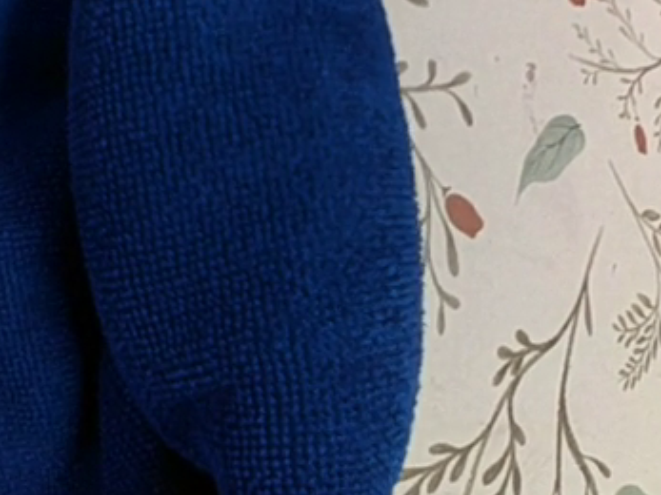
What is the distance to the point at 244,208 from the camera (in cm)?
7.1

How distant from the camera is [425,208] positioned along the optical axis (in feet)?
0.429

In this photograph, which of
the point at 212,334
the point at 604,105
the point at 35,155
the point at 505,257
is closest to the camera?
the point at 212,334

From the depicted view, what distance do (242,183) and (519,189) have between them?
0.294 ft

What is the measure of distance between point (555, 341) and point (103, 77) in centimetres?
11.3

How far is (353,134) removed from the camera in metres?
0.076

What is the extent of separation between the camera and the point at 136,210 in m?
0.072

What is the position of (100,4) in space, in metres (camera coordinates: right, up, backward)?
(-0.028, 0.029, -0.072)

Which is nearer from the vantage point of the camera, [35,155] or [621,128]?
[35,155]

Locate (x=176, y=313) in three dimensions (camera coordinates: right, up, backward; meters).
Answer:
(-0.017, -0.008, -0.071)

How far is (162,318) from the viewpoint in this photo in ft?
0.235

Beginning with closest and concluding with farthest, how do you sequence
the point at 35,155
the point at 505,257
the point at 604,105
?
the point at 35,155
the point at 505,257
the point at 604,105

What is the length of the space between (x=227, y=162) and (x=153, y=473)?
0.047 metres

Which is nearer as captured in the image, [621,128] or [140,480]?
[140,480]

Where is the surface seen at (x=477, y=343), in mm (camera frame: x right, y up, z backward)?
(30, -20, -133)

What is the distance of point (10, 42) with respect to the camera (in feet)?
0.296

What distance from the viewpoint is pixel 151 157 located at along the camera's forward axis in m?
0.072

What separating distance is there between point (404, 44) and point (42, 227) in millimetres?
85

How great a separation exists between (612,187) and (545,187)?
25mm

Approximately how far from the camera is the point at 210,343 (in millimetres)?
70

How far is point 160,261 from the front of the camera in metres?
0.071

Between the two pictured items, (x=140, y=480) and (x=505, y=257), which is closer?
(x=140, y=480)

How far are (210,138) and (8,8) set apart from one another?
0.050 meters
